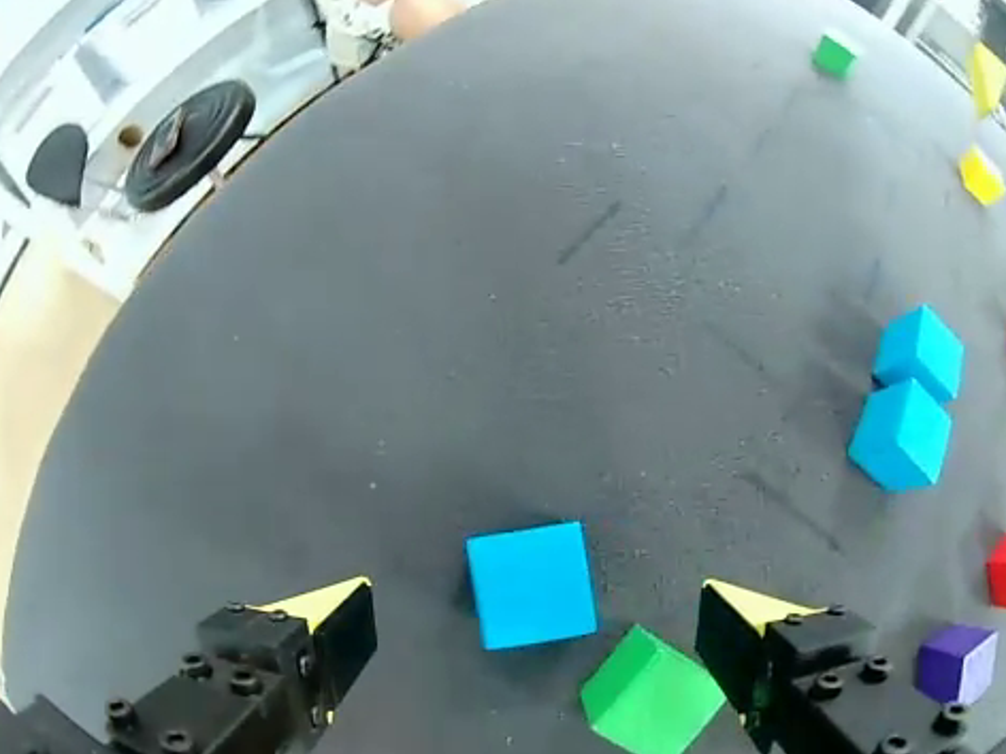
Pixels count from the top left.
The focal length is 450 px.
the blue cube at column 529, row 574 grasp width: 3 centimeters
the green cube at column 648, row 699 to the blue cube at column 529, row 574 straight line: 5 centimeters
